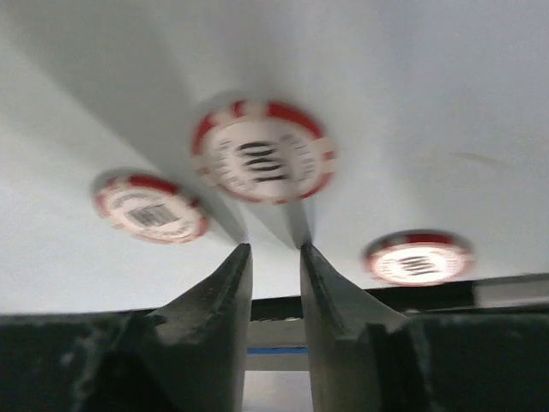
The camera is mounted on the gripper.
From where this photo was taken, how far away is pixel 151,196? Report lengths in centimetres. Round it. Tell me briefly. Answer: The distance from the camera to pixel 151,196 is 13 centimetres.
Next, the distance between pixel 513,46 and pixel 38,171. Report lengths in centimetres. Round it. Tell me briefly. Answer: The vector from pixel 513,46 to pixel 38,171 has a length of 14 centimetres.
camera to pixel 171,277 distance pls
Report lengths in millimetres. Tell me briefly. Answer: Pixel 171,277 has a depth from the camera of 190 millimetres.
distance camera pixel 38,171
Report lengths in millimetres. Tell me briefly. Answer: Pixel 38,171 lies at roughly 125 millimetres from the camera.
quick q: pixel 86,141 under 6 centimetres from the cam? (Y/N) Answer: N
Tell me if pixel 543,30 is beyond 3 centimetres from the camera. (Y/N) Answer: Y
